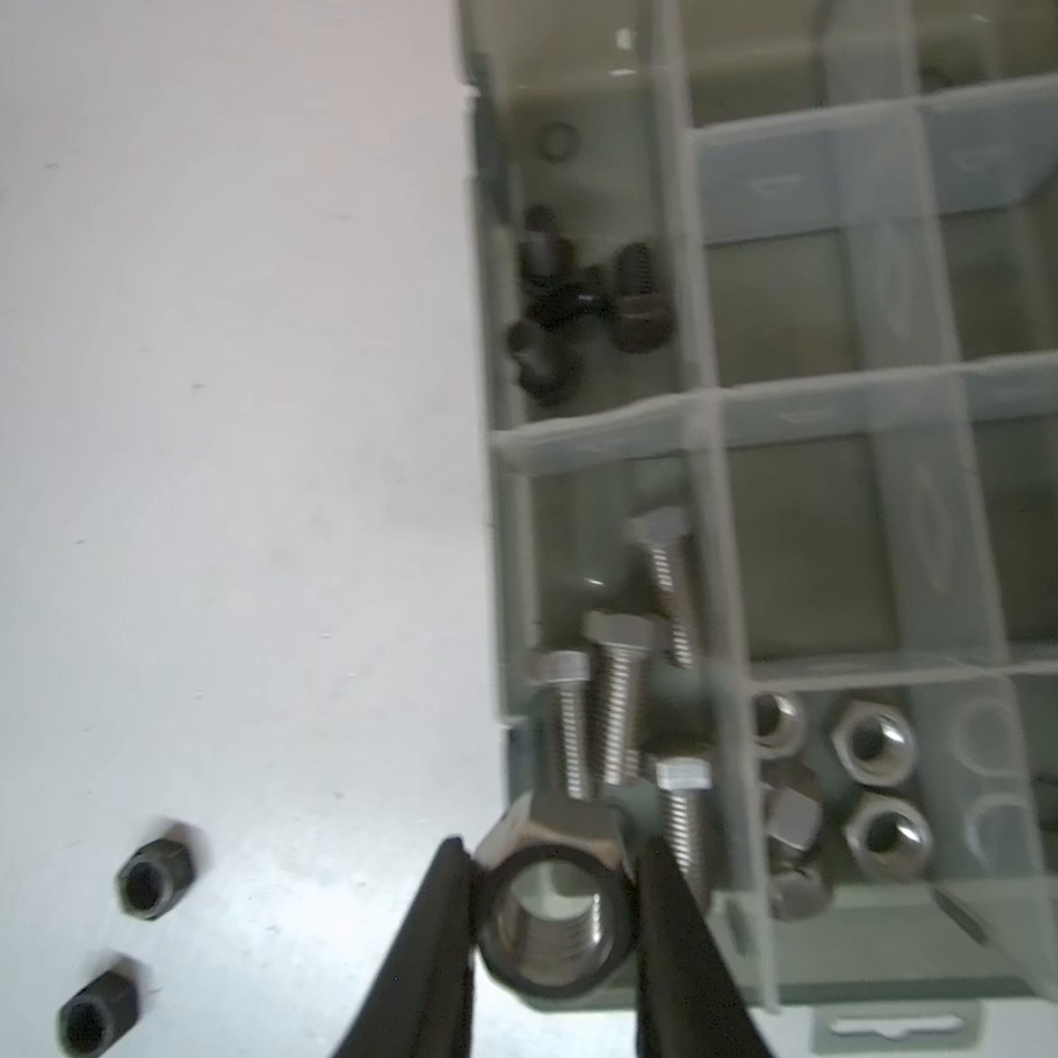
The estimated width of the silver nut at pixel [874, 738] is 28 millimetres.
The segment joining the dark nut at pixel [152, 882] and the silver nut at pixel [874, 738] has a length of 255 millimetres.
